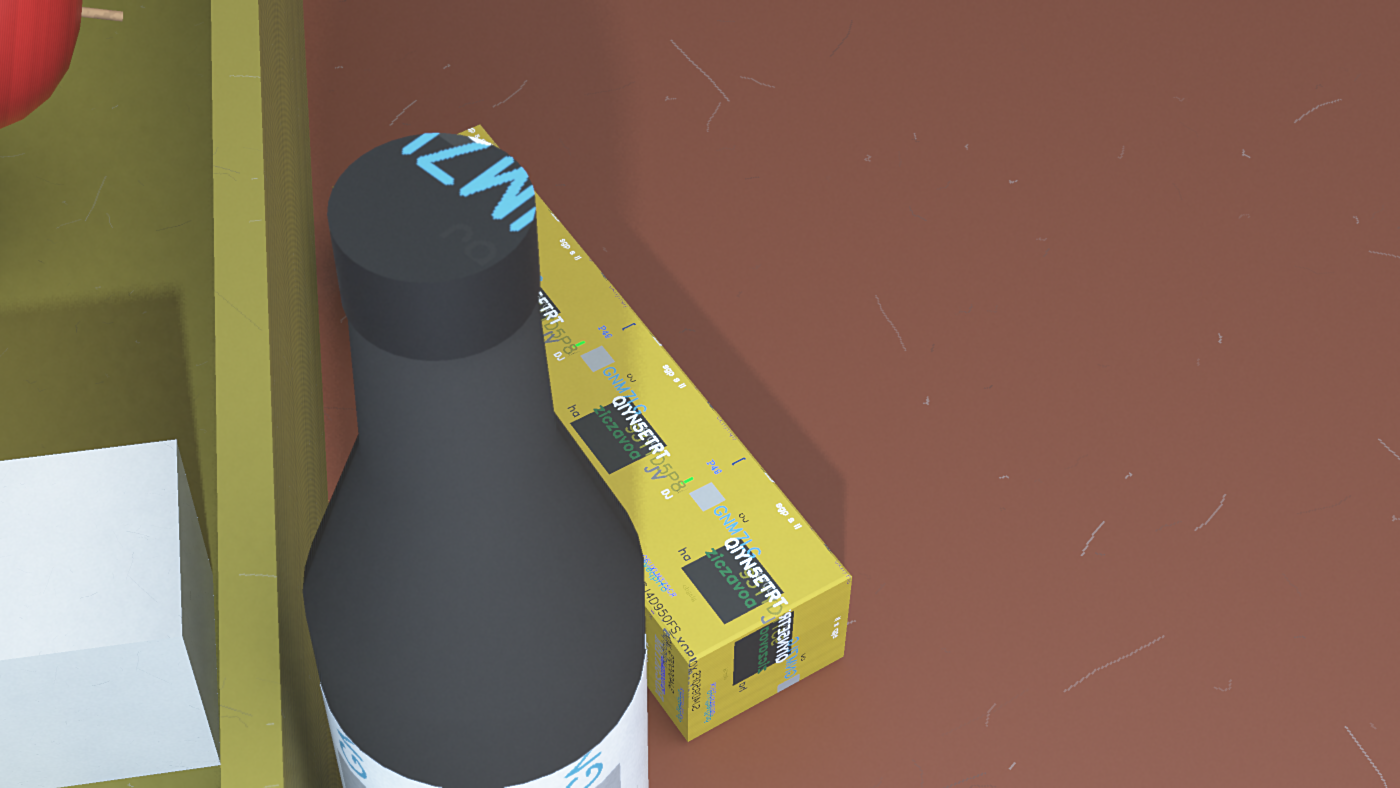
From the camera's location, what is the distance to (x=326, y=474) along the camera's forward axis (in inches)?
23.11

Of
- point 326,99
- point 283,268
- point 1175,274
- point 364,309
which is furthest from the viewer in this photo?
point 326,99

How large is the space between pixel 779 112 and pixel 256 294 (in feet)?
0.806

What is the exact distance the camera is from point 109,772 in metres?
0.525

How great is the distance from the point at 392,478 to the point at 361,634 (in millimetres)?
35

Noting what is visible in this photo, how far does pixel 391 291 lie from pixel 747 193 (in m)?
0.339

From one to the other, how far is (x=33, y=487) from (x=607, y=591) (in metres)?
0.185

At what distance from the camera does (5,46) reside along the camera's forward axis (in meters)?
0.535

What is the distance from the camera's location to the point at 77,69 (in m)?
0.680

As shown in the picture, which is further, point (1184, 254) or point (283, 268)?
point (1184, 254)

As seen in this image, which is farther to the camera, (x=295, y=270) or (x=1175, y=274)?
(x=1175, y=274)

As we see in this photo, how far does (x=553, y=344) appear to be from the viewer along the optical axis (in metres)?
0.571

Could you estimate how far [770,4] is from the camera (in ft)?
2.315

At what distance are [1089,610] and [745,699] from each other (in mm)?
91

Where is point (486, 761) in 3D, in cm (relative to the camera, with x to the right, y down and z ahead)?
(-3.7, 6.3, 39.3)

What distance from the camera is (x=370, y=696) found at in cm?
38.5

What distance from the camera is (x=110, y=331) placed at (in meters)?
0.615

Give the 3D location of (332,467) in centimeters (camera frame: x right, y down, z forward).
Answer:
(-9.5, 1.9, 59.0)

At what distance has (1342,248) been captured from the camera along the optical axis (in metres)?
0.643

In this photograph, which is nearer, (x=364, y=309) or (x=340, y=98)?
(x=364, y=309)

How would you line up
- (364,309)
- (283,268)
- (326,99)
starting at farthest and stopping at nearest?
(326,99) > (283,268) > (364,309)

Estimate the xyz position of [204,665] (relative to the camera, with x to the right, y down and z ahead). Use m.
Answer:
(-0.113, 0.062, 0.523)

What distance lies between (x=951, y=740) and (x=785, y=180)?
0.188 metres
